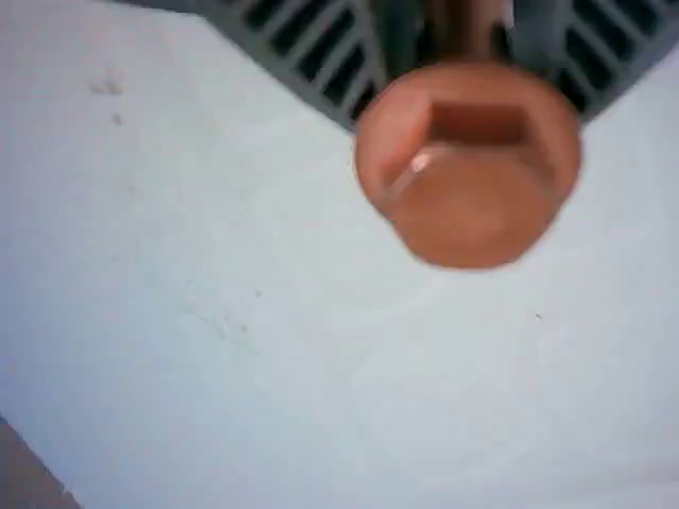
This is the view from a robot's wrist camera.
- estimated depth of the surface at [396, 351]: 27.0 cm
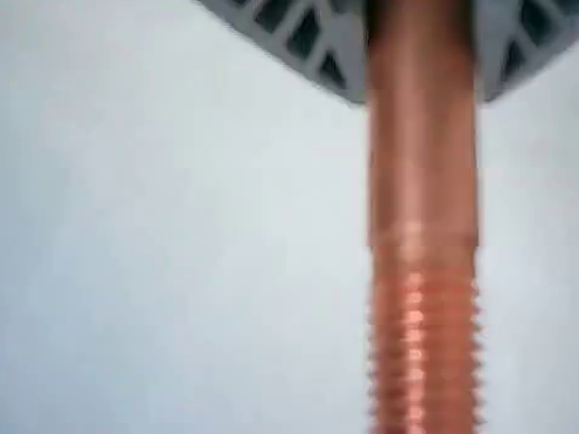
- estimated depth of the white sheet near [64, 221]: 16.3 cm
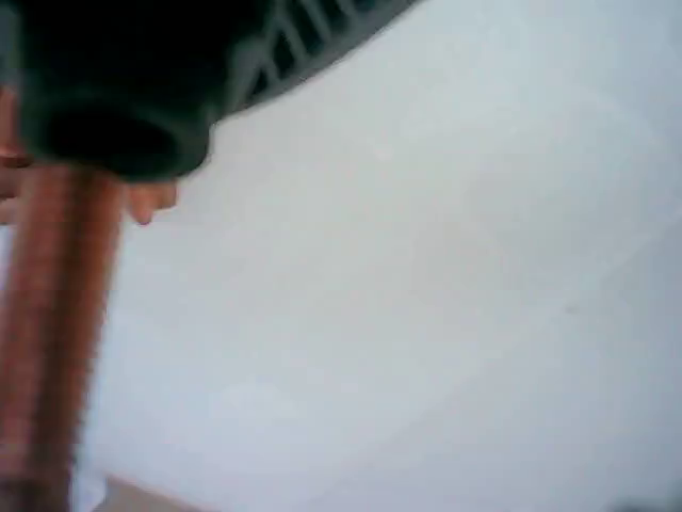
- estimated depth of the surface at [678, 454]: 21.3 cm
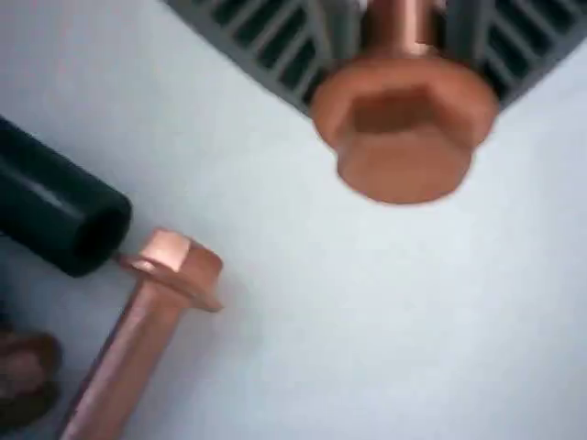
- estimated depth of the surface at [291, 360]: 21.3 cm
